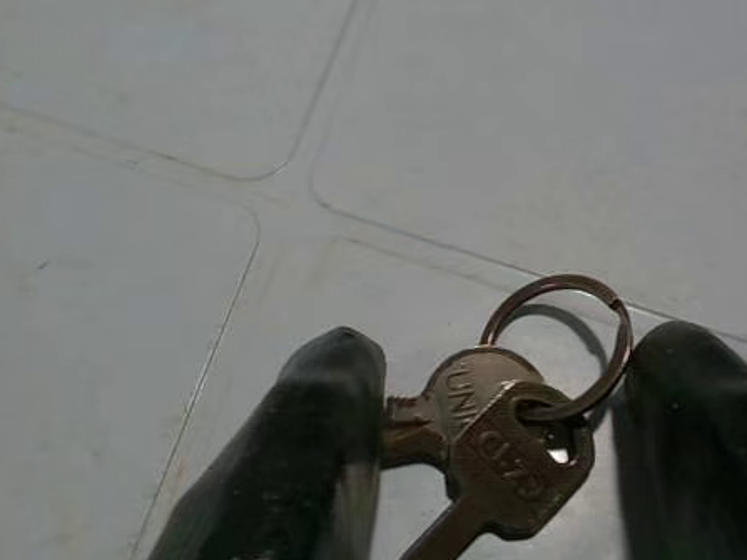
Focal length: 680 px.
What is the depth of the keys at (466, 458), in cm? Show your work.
Actual span: about 2.8 cm
Edges: (414, 396), (533, 537)
Span in the image = sqrt((533 - 414)^2 + (537 - 396)^2) = 185 px
Distance = focal length * actual span / span in the image = 680 * 2.8 / 185 = 10.3 cm
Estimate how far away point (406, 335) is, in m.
0.12
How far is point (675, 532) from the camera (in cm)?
9.0
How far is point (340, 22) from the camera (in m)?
0.15
